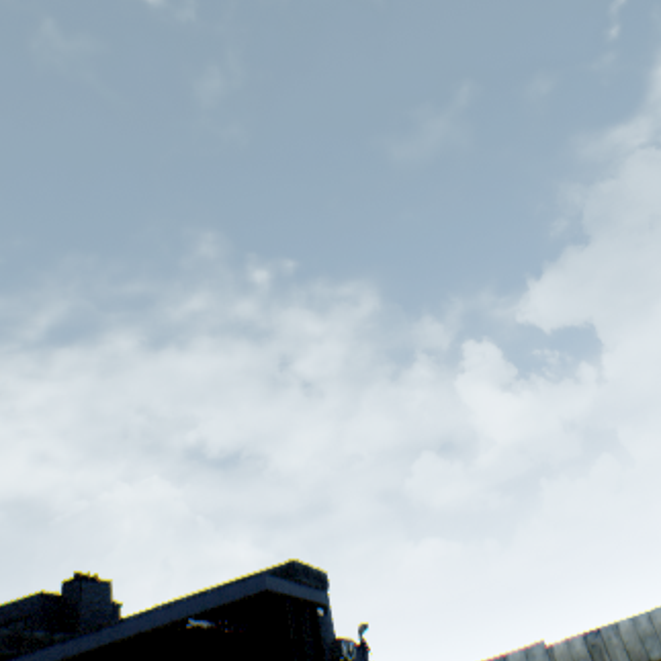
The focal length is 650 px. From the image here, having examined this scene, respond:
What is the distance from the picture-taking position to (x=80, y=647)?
1976 cm

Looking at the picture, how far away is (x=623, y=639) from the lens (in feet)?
160

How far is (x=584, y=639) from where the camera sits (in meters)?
49.6

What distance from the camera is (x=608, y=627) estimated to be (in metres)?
49.4
